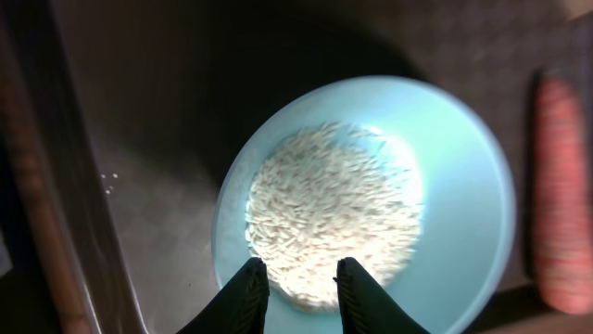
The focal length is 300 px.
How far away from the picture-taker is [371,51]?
0.493ft

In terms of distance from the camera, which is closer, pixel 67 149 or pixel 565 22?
pixel 67 149

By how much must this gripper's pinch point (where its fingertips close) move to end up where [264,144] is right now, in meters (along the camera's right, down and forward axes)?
(-0.015, -0.045, 0.047)

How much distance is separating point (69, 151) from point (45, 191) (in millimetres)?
22

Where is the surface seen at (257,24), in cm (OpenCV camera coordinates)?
(-1.9, -6.7, 14.0)

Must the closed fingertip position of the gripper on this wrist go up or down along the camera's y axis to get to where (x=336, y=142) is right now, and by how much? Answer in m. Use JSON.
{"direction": "up", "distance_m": 0.046}

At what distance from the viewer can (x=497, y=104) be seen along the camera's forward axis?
16.6cm

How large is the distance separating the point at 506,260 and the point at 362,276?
158mm

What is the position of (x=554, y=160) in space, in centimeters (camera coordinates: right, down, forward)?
(13.8, -0.4, 16.1)

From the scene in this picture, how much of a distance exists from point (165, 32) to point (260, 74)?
0.046 metres

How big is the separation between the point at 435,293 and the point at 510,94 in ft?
0.382

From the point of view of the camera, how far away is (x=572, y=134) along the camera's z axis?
0.157 metres

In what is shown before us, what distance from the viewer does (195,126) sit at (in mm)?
143

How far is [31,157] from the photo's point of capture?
134 mm

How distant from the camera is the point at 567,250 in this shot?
0.529ft

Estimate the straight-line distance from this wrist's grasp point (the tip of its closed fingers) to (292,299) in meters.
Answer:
0.067

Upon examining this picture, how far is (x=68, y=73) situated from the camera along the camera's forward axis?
0.131 meters

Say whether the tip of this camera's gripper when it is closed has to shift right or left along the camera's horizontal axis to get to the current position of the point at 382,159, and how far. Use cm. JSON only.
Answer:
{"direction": "right", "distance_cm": 4.3}

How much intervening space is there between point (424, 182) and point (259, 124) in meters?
0.090

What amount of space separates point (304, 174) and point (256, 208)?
28mm

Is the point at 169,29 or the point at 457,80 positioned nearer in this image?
the point at 169,29

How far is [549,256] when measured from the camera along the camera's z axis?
16.7 cm

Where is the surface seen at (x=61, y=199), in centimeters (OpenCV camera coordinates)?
(-11.0, 1.4, 13.9)

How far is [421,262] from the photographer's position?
0.158 m

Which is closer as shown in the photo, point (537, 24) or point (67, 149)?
point (67, 149)
